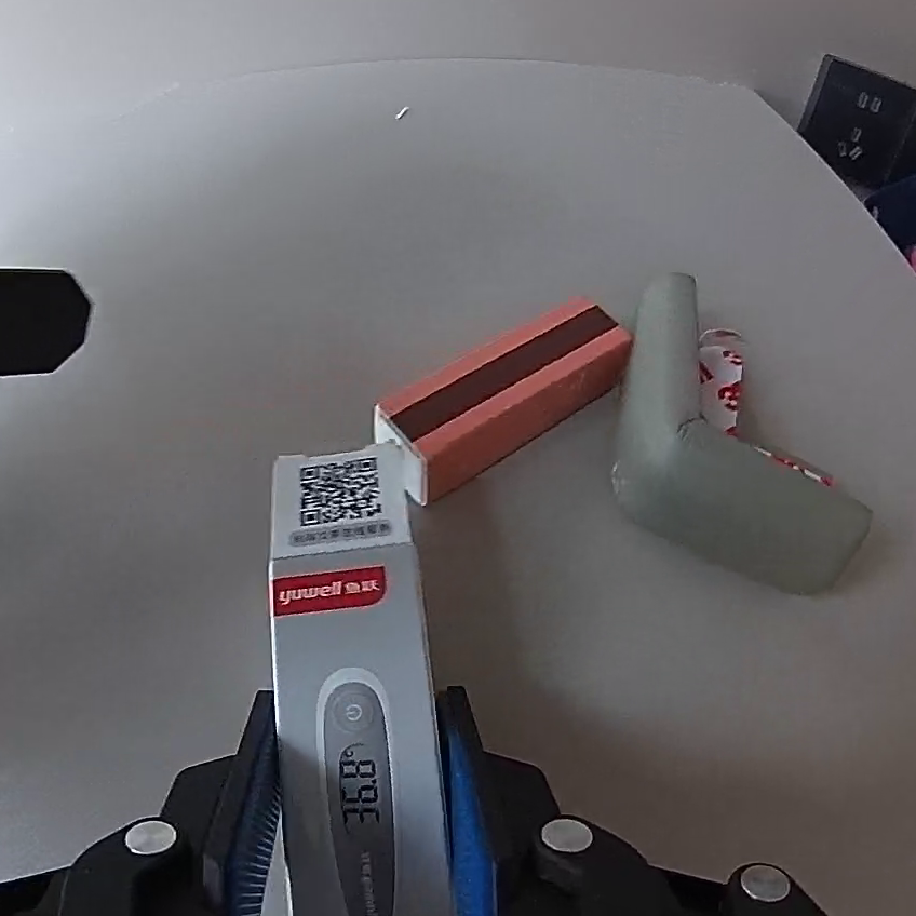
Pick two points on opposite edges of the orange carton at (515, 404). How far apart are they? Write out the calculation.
Physical size ≈ 2.4 cm
Opposite edges: (480, 348), (536, 437)
Size in the image = sqrt((536 - 480)^2 + (437 - 348)^2) = 105 px
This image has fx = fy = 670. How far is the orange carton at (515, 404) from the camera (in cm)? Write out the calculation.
Distance from the camera = focal length * physical size / size in the image = 670 * 2.4 / 105 = 15.3 cm
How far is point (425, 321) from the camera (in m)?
0.166
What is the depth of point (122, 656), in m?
0.132
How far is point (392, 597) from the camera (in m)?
0.115
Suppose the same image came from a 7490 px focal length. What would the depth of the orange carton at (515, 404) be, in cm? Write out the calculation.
Distance from the camera = focal length * physical size / size in the image = 7490 * 2.4 / 105 = 171.2 cm
